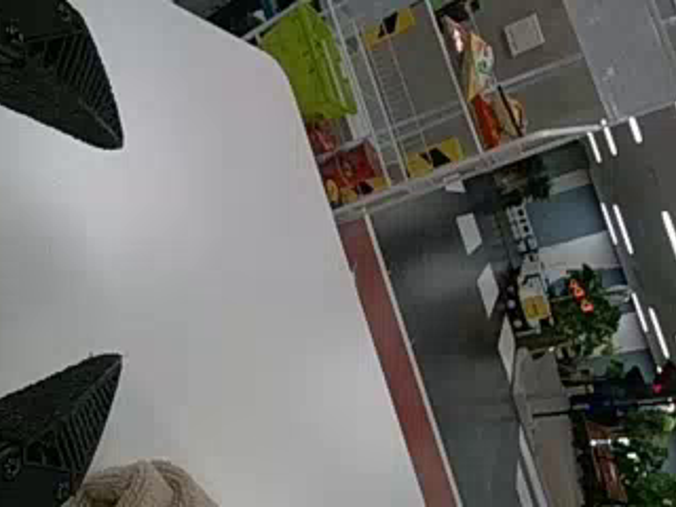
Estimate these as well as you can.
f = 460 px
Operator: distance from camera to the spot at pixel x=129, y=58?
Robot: Approx. 0.30m
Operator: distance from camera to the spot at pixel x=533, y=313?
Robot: Approx. 8.51m
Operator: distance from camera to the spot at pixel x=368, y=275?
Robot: Approx. 2.92m
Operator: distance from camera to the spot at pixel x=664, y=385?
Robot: Approx. 6.16m
